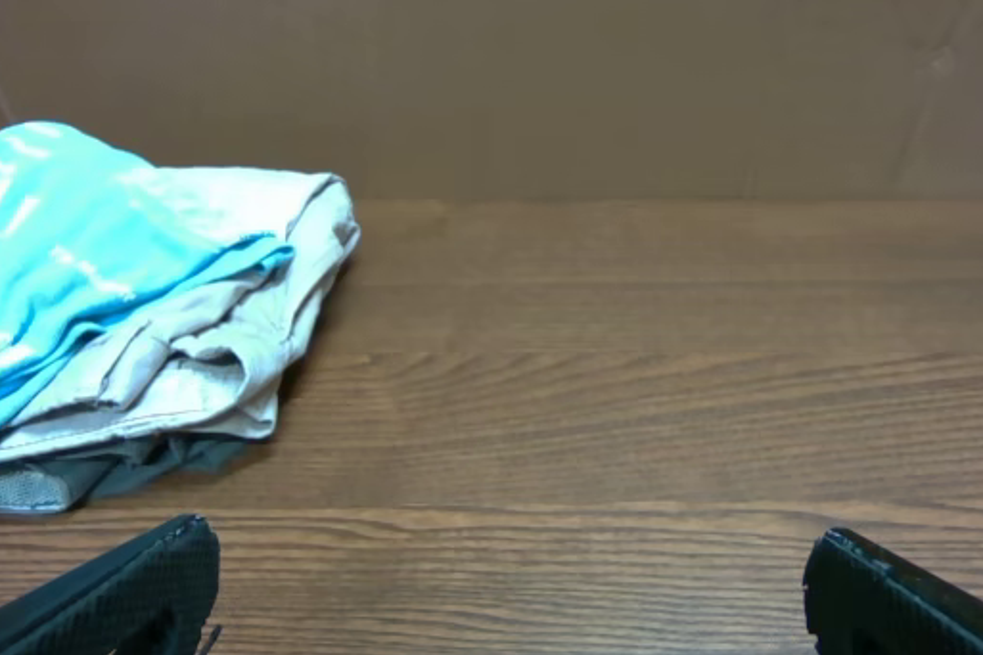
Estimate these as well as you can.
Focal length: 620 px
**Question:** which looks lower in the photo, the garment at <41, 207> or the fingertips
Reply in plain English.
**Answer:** In the photo, the fingertips appear lower than the garment at <41, 207>.

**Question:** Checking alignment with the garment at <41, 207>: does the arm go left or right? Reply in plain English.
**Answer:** Compared with the jaws, the garment at <41, 207> is off to the left.

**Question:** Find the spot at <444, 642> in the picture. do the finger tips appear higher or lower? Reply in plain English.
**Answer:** The finger tips are higher in the picture.

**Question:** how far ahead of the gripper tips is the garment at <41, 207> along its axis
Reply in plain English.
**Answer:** The forward offset of the garment at <41, 207> from the gripper's fingertips along the gripper's axis is 26.3 cm.

